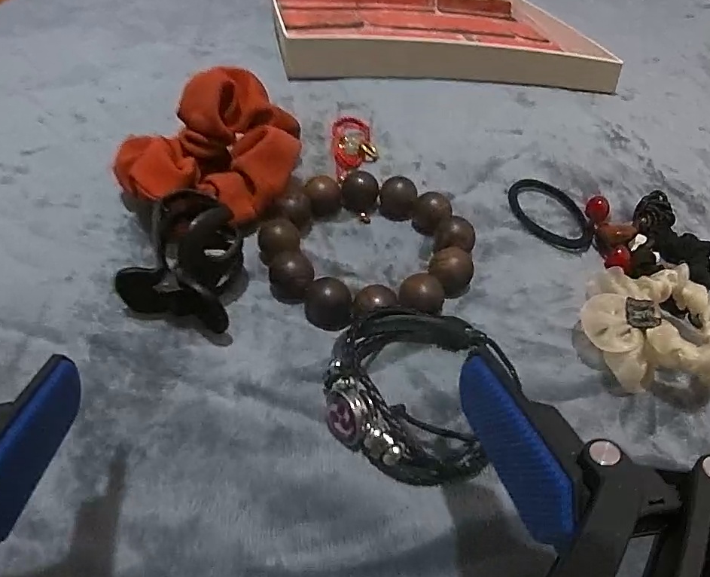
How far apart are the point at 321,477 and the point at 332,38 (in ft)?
0.96

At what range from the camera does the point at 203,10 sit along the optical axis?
17.81 inches

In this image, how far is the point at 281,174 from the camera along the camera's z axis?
0.22 m

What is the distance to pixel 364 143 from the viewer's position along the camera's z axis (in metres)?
0.27

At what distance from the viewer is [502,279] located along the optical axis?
0.690ft

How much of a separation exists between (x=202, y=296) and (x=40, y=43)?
0.45 metres

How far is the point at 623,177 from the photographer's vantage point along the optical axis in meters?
0.29

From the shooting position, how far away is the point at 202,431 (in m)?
0.15

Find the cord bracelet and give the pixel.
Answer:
(406, 395)

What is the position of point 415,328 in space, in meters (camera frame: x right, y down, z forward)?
(0.024, 0.016, 0.182)

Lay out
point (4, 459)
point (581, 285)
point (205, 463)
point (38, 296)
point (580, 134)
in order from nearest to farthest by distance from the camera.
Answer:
point (4, 459) → point (205, 463) → point (38, 296) → point (581, 285) → point (580, 134)

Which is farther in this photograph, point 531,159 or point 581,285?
point 531,159

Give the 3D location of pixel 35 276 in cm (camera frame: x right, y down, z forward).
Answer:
(-14.6, -0.1, 17.9)

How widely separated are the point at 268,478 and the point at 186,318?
2.98 inches

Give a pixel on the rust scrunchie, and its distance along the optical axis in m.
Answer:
(210, 154), 0.218 m

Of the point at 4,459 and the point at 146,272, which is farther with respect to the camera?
the point at 146,272

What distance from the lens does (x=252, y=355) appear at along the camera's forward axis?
0.567ft

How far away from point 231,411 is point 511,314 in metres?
0.12

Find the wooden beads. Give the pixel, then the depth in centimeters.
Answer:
[368,244], 22.1 centimeters

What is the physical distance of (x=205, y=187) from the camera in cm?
20.5
